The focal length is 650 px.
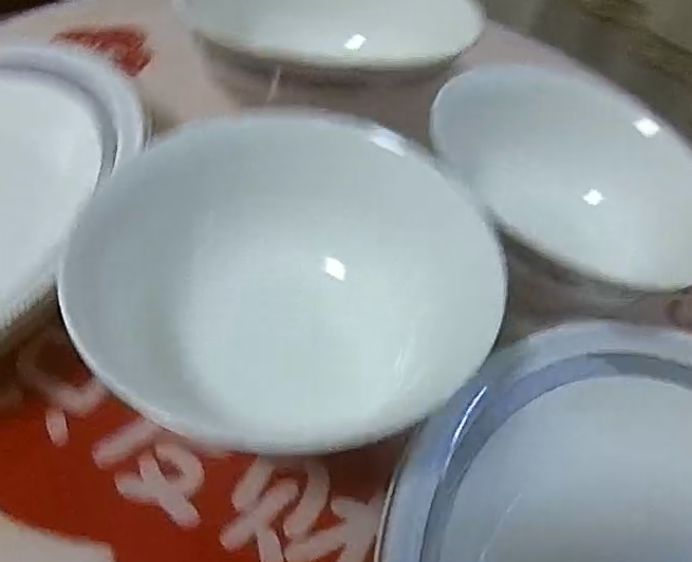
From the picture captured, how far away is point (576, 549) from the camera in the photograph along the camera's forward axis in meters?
0.213

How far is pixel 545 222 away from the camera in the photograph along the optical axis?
0.293 meters

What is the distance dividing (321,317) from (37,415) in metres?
0.109

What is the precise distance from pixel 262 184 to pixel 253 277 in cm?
3.7

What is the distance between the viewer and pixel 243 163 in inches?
9.91

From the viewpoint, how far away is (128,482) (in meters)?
0.207

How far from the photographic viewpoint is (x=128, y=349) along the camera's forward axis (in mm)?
202

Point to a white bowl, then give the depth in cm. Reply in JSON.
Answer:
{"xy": [281, 289], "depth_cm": 24.4}

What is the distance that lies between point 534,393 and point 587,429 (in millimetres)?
31

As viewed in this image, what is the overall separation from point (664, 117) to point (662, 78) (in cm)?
8.1

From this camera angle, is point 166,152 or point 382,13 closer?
point 166,152

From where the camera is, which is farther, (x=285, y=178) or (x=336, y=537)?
(x=285, y=178)

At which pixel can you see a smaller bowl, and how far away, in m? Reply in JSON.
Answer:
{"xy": [577, 184], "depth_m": 0.310}

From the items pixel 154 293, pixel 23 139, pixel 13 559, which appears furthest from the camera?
pixel 23 139

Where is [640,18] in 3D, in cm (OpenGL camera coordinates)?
(57.6, 57.6, -119.1)

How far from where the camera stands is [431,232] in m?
0.244

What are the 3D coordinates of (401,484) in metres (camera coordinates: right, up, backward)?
(0.018, -0.063, -0.200)

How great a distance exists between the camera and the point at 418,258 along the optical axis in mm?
244

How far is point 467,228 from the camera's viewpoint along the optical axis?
0.235 metres
